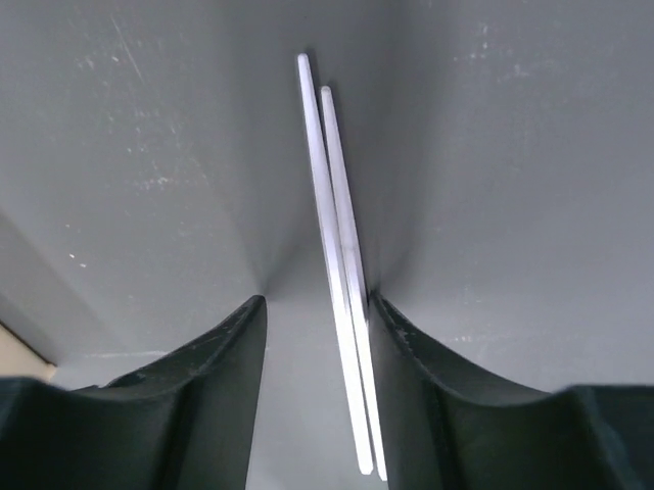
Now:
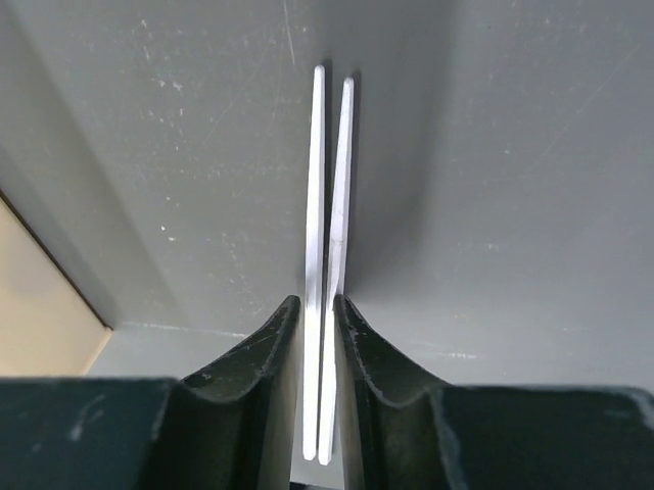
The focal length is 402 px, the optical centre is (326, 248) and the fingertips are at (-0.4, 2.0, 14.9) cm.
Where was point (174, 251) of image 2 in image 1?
[90, 277]
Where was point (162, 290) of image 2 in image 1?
[90, 318]
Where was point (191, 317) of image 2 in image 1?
[126, 341]
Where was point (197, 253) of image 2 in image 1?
[112, 276]
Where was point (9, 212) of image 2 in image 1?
out of view
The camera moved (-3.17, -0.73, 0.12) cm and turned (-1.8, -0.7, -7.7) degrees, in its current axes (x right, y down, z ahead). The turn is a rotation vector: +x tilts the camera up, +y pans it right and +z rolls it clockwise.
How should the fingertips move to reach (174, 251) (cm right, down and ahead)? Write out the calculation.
Match in image 1: (90, 277)
Lens distortion: small
With the camera's turn undone = (90, 277) rotated by (1.8, 0.7, 7.7) degrees = (96, 233)
Parallax in x = 96 - 174 = -78 px
Pixels from centre = 96 - 326 = -230 px
Depth = (focal length × move right - pixels from centre × move ahead) / parallax = (402 × (-3.17) - (-230) × 0.12) / (-78) = (-1274.34 - (-27.6)) / (-78) = -1246.74 / (-78) = 16.0 cm
Right of the camera = (x - centre x) × depth / focal length = (174 - 326) × 16.0 / 402 = -6.0 cm
Down from the camera = (y - centre y) × depth / focal length = (251 - 248) × 16.0 / 402 = 0.1 cm
From the fingertips = (right, down, depth) - fingertips = (-6.0, 0.1, 16.0) - (-0.4, 2.0, 14.9) = (-5.6, -1.9, 1.1) cm
If I closed now, would that point be between the fingertips? no
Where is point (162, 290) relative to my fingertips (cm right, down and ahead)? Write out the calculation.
Match in image 1: (90, 318)
Lens distortion: small
With the camera's turn undone = (90, 318) rotated by (1.8, 0.7, 7.7) degrees = (91, 273)
Parallax in x = 91 - 162 = -71 px
Pixels from centre = 91 - 326 = -235 px
Depth = (focal length × move right - pixels from centre × move ahead) / parallax = (402 × (-3.17) - (-235) × 0.12) / (-71) = (-1274.34 - (-28.2)) / (-71) = -1246.14 / (-71) = 17.6 cm
Right of the camera = (x - centre x) × depth / focal length = (162 - 326) × 17.6 / 402 = -7.2 cm
Down from the camera = (y - centre y) × depth / focal length = (290 - 248) × 17.6 / 402 = 1.8 cm
From the fingertips = (right, down, depth) - fingertips = (-7.2, 1.8, 17.6) - (-0.4, 2.0, 14.9) = (-6.8, -0.2, 2.7) cm
If I closed now, would that point be between the fingertips? no
